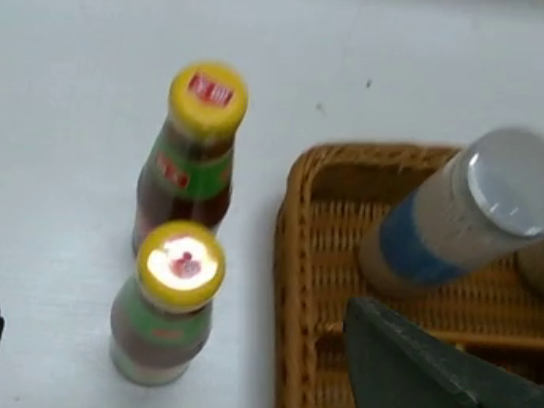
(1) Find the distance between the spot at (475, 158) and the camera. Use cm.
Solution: 31.8
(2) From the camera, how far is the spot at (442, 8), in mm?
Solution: 570
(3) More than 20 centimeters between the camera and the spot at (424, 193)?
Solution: yes
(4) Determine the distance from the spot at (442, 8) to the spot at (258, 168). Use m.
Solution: 0.236
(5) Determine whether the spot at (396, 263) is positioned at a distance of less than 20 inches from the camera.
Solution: yes
